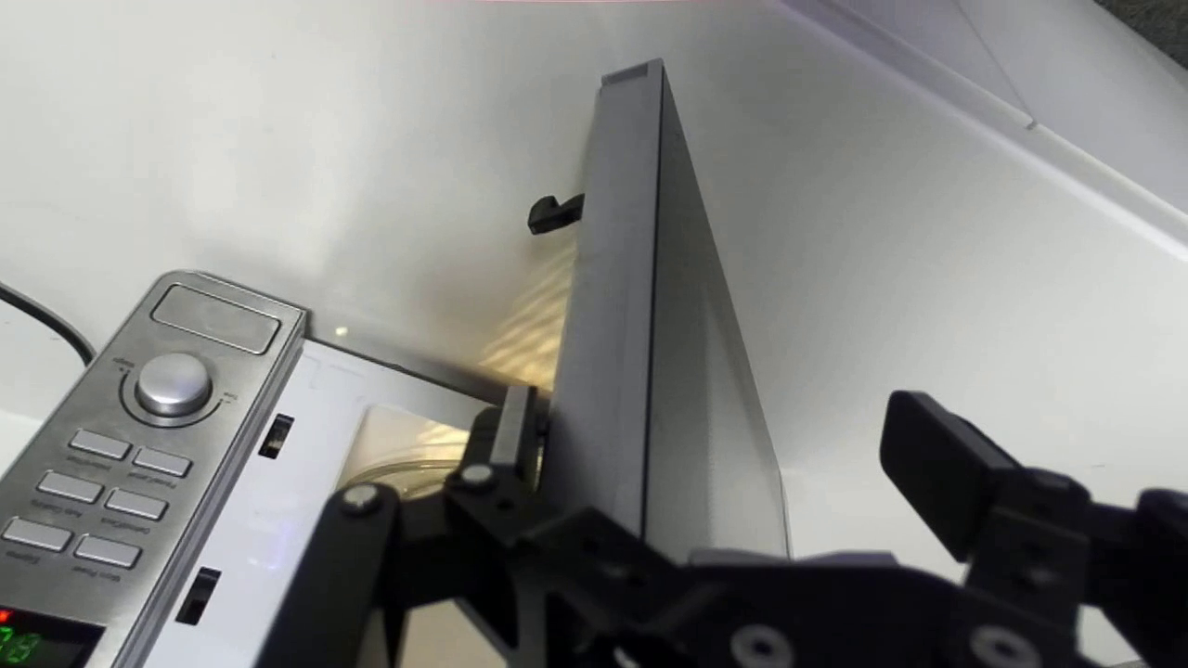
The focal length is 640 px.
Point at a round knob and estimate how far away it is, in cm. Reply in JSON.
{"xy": [174, 378], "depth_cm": 32.0}
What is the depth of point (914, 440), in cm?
14.5
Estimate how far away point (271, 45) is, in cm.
27.3
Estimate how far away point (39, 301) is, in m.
0.429
